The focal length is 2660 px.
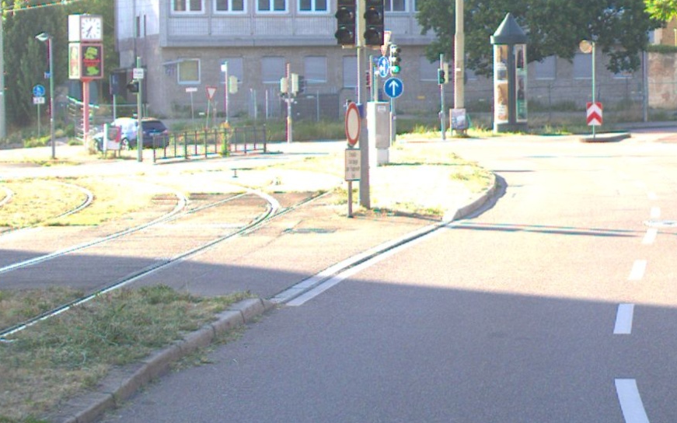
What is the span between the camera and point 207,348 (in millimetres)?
17022

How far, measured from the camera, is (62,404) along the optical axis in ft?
45.8

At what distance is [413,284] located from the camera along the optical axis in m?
24.6

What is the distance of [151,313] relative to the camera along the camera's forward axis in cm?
1991

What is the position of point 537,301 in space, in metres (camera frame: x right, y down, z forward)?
(1.69, 0.76, 22.68)

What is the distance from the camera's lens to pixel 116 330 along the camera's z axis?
60.4ft

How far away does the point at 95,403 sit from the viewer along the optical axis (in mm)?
13967

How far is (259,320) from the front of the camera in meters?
19.3

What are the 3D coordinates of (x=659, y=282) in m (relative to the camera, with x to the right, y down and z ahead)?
(3.06, 0.67, 25.31)

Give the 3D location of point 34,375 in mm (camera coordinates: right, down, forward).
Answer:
(-1738, 935, 15362)

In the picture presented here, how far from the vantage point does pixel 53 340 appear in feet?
58.5

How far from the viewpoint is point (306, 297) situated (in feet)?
75.5
